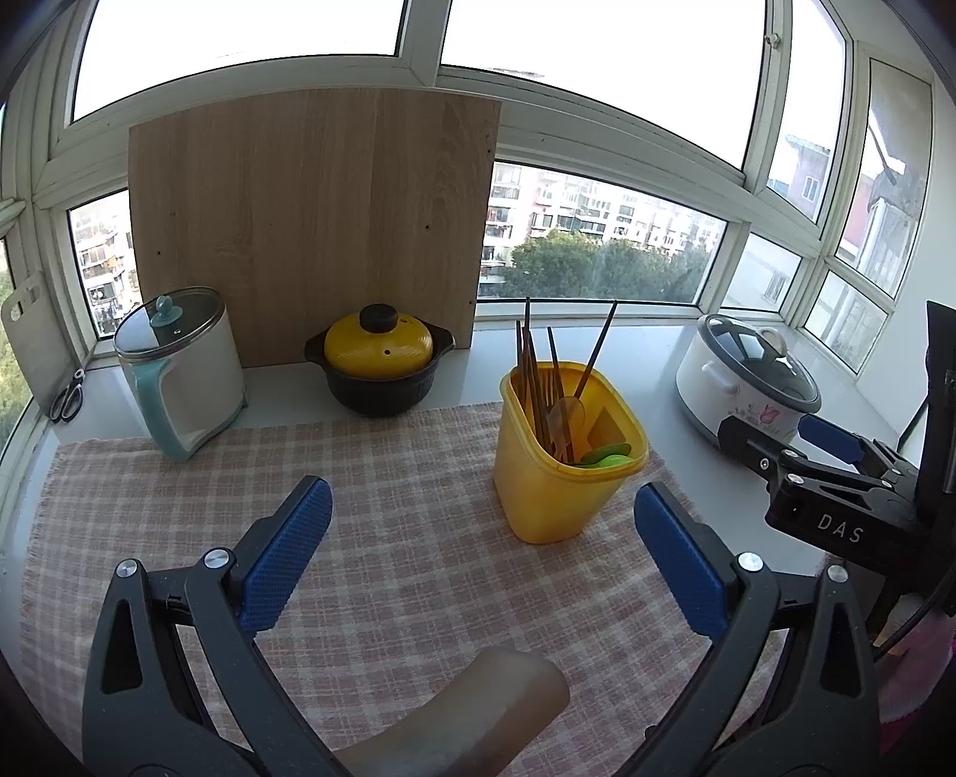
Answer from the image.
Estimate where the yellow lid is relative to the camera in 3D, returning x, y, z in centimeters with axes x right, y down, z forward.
-12.4, -4.0, 43.4
